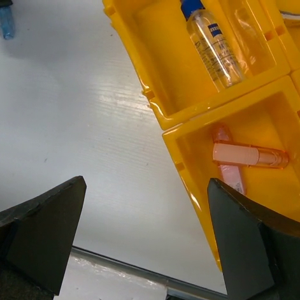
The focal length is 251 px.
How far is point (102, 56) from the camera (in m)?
0.317
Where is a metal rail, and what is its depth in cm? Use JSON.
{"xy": [105, 262], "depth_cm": 33.8}
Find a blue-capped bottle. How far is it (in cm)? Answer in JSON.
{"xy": [212, 41], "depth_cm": 25.6}
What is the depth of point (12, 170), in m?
0.359
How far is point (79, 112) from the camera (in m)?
0.330
